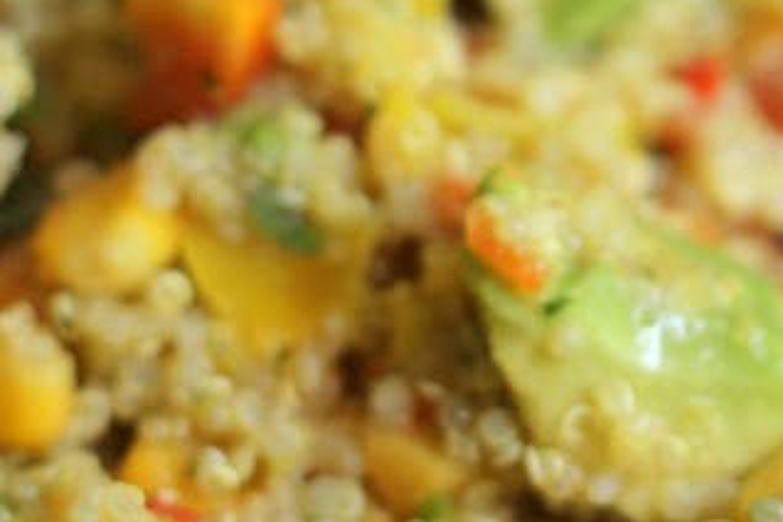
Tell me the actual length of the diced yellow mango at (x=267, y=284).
about 12 mm

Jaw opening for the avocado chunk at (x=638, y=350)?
about 20 mm

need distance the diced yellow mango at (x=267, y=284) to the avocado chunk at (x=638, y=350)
about 28 mm

